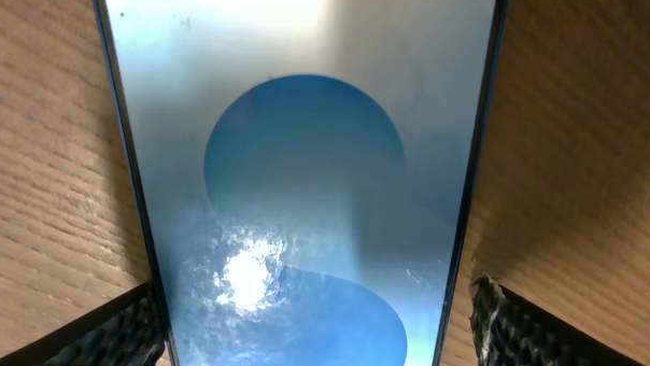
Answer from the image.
In this picture, how far from the camera is pixel [355, 230]?
A) 8.2 centimetres
B) 15.2 centimetres
Answer: A
Pixel [472, 108] — depth?
A) 7.7 centimetres
B) 36.2 centimetres
C) 21.6 centimetres
D) 12.9 centimetres
Answer: A
please estimate depth for pixel [366, 319]
A) 26.6 centimetres
B) 15.5 centimetres
C) 9.1 centimetres
D) 5.3 centimetres
Answer: C
What's the range from the camera to pixel [521, 150]?
A) 8.6 centimetres
B) 60.0 centimetres
C) 16.4 centimetres
D) 31.4 centimetres
Answer: A
